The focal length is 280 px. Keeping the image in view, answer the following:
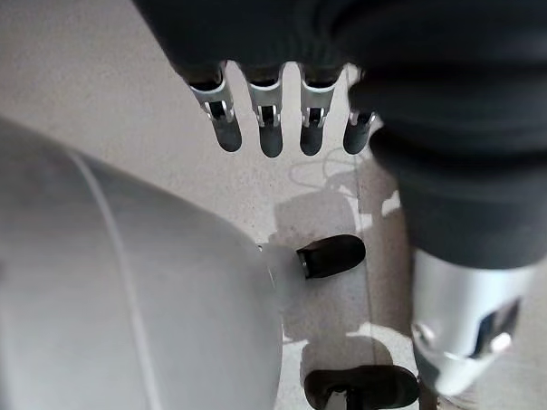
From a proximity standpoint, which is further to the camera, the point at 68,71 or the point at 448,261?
the point at 68,71

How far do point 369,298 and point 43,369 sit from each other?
0.518 meters

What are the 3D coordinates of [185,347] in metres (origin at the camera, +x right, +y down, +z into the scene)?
(-0.038, 0.061, 0.118)

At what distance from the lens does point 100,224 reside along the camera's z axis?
4.33 inches

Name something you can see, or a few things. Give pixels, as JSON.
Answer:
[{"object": "floor", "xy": [99, 72]}]

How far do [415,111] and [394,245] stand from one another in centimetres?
51.0

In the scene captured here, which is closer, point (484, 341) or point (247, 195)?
point (484, 341)

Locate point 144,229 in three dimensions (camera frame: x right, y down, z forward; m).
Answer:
(-0.058, 0.011, 0.128)

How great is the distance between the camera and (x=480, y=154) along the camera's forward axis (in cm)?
6.1

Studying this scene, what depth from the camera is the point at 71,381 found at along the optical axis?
81 millimetres

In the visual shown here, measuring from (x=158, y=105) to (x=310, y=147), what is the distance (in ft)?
1.825

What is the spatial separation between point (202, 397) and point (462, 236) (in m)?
0.119

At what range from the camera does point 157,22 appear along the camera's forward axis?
0.262 ft

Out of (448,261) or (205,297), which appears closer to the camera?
(448,261)

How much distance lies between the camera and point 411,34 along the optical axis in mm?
56

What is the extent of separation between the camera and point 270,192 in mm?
570

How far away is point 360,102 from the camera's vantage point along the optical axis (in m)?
0.073

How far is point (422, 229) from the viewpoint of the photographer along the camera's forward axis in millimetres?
83
